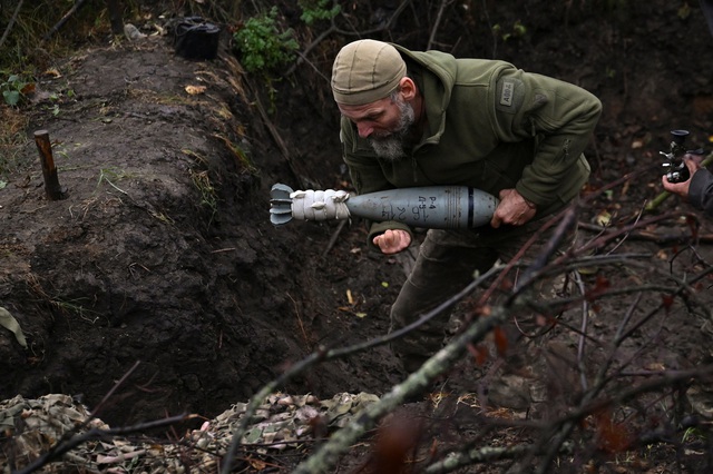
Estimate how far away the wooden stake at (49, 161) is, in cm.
418.0
